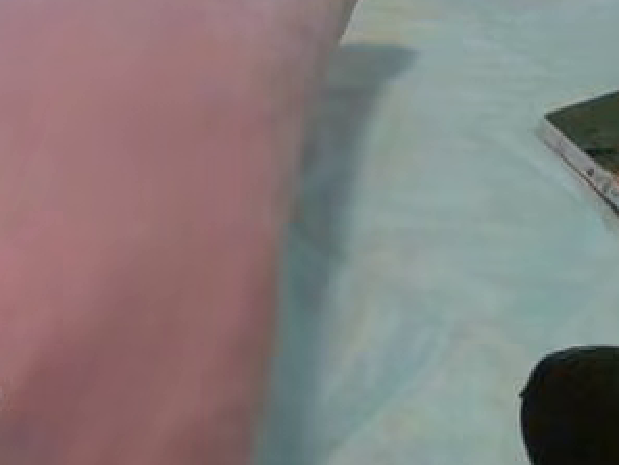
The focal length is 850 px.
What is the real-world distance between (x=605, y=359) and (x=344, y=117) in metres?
0.329

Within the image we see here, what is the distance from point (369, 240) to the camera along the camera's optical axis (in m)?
0.347

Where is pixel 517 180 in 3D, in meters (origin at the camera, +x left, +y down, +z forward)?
(-0.088, -0.021, 0.384)

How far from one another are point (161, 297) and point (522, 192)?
237 mm

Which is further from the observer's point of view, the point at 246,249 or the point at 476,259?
the point at 476,259

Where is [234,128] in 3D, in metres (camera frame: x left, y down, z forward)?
(0.019, -0.025, 0.212)

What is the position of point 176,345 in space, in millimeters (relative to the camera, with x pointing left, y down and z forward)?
(28, 23, 174)

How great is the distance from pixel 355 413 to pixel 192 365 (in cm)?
12.1

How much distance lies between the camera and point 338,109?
0.421 m

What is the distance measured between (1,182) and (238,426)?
7.3 centimetres

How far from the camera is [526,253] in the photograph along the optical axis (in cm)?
34.9

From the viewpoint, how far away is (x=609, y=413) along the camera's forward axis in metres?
0.088

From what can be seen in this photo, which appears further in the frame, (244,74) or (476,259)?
(476,259)

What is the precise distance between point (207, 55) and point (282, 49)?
31 millimetres

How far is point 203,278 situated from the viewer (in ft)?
0.608

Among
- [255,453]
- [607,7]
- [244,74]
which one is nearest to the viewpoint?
[255,453]

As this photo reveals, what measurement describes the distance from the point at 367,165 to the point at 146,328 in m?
0.229

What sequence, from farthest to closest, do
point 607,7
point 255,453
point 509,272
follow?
point 607,7 > point 509,272 > point 255,453

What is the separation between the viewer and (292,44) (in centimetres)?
24.7

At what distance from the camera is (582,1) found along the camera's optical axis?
524mm

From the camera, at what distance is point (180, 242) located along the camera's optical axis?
0.184 metres

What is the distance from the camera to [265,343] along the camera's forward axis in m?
0.202
